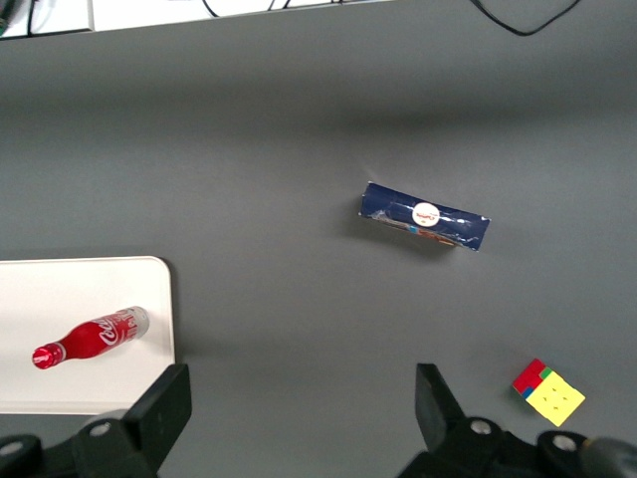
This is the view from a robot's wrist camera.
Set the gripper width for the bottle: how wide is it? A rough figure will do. I'd say 0.05 m.
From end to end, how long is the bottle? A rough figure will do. Somewhere around 0.18 m.
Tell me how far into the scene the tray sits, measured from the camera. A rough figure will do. 0.66 m from the camera.
